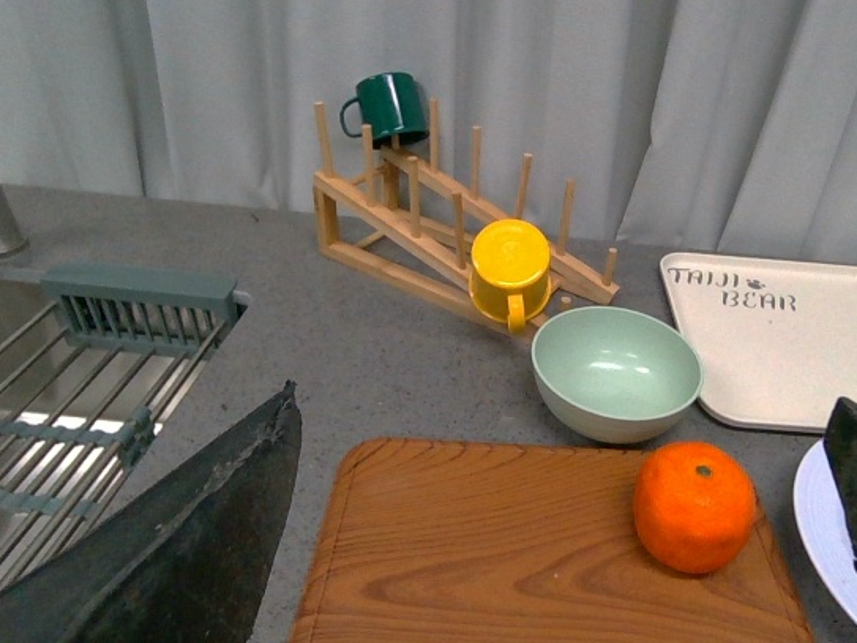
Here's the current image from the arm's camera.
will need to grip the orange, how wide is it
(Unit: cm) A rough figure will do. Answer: 7
